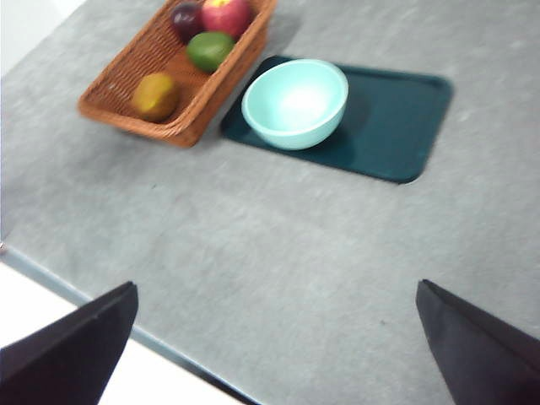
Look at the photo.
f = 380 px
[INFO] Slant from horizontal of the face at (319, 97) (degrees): 51
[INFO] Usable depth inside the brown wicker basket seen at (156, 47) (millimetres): 52
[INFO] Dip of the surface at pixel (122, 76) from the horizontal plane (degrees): 71
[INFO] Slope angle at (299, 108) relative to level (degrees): 30
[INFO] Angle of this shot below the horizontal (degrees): 55
